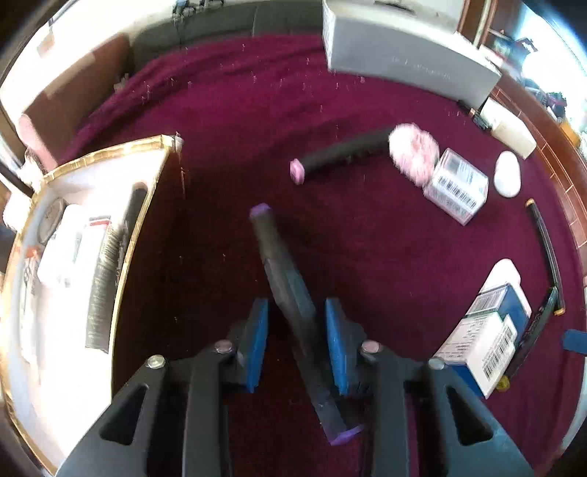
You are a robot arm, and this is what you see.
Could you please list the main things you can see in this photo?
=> Gripper jaws, dark stick-like objects, small boxes, pink puff, gold-rimmed tray, cloth
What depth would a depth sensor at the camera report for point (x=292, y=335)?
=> 110 millimetres
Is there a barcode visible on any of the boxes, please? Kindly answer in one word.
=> Yes
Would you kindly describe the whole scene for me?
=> A gripper with two blue-tipped fingers reaches over a surface covered in deep maroon cloth, with a slim dark stick-like object between its fingertips. A white tray with a gold rim holding several small items sits on the left. Small boxes with barcodes, a fluffy pink ball and other slender dark items are scattered to the right.
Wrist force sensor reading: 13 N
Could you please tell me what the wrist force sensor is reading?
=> The wrist force sensor is reading 13 N.
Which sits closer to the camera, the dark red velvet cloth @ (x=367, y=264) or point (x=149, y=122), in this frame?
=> The dark red velvet cloth @ (x=367, y=264)
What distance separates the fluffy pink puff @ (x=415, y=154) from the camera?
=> 153 millimetres
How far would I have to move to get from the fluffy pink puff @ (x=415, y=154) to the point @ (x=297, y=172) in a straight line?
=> 99 millimetres
